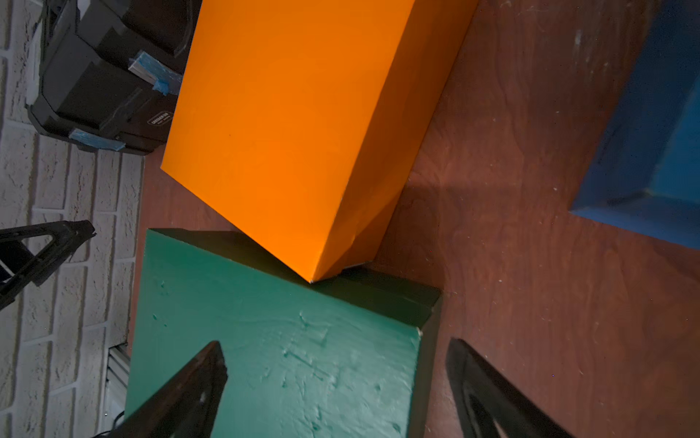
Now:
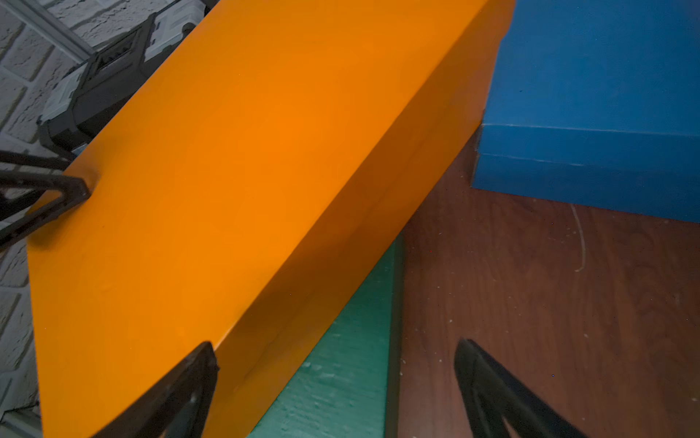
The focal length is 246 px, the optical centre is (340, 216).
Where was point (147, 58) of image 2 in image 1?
[76, 7]
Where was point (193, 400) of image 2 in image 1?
on the gripper
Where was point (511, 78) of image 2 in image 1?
out of view
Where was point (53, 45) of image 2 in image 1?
out of view
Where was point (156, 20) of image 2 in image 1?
out of view
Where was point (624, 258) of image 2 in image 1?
out of view
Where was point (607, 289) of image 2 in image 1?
out of view
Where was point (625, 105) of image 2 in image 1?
out of view
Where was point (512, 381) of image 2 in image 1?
on the gripper
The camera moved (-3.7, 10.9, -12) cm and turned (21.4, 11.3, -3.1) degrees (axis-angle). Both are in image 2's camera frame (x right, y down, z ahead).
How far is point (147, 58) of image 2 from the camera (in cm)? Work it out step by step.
In image 1: (76, 7)
Lens distortion: small, but non-square pixels can throw off triangulation
Estimated depth ≈ 41.7 cm
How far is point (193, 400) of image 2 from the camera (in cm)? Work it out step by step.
In image 1: it moves with the camera, so can't triangulate
Estimated depth ≈ 8.1 cm
